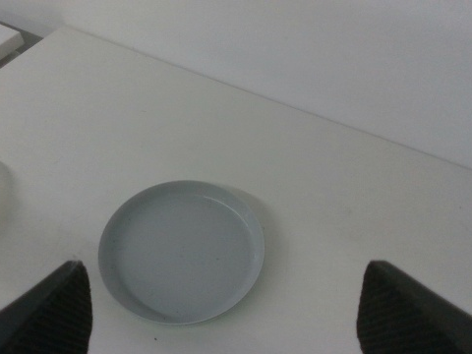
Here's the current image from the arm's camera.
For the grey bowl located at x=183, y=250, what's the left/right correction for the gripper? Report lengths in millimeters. left by 30
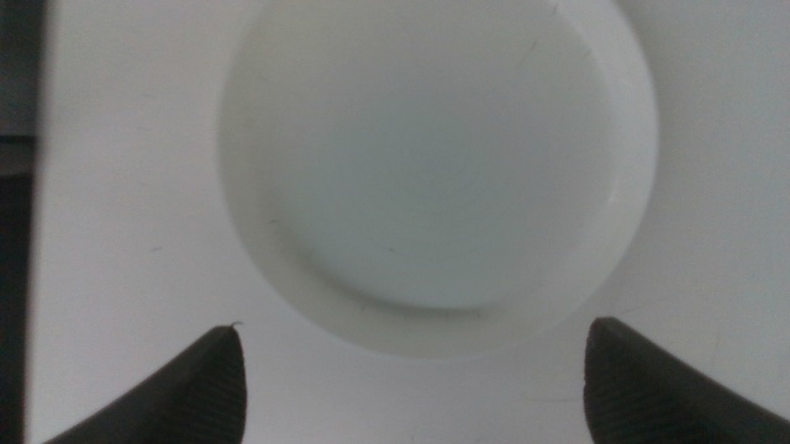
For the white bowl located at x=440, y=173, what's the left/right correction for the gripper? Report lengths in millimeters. right by 17
